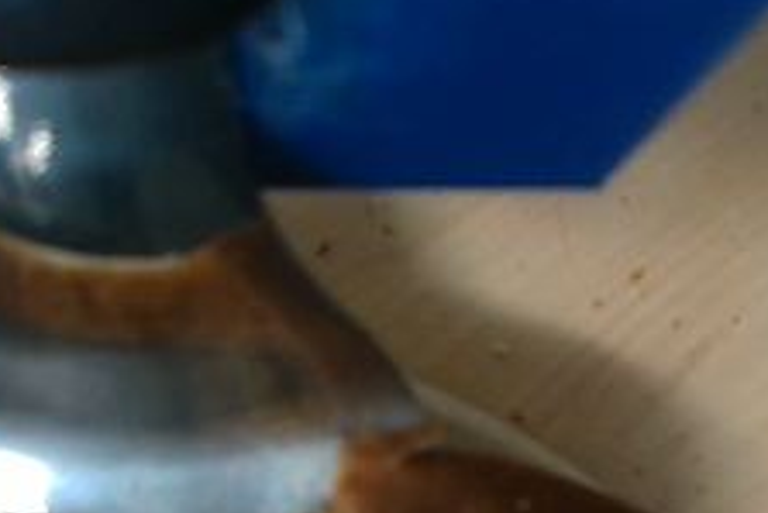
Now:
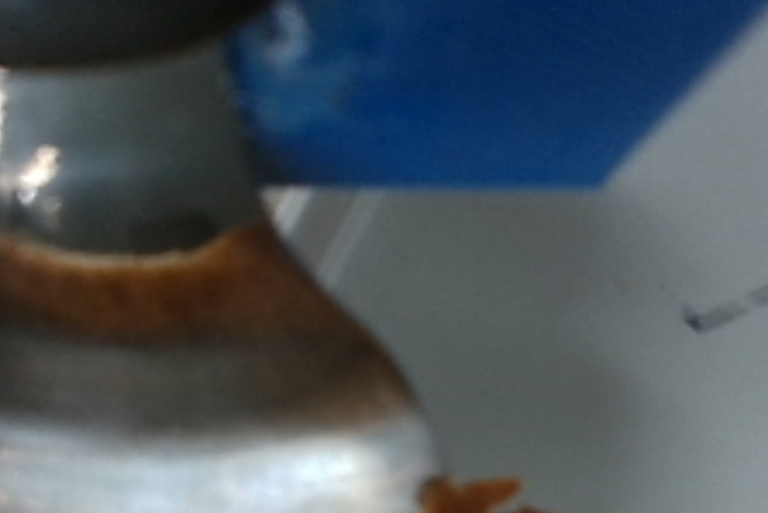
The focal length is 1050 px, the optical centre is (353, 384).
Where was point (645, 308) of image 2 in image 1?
out of view
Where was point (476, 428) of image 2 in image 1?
out of view
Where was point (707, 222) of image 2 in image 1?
out of view
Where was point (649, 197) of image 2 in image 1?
out of view
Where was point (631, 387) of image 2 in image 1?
out of view
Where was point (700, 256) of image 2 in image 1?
out of view
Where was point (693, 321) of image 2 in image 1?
out of view
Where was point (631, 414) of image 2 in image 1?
out of view
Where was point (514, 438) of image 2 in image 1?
out of view
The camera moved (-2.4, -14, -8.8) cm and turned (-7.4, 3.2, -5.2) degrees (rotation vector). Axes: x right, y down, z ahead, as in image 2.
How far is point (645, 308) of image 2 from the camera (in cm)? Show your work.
In image 1: out of view, so can't triangulate
Depth ≈ 17.5 cm
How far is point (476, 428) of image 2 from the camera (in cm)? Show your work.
In image 1: out of view, so can't triangulate
Depth ≈ 17.6 cm
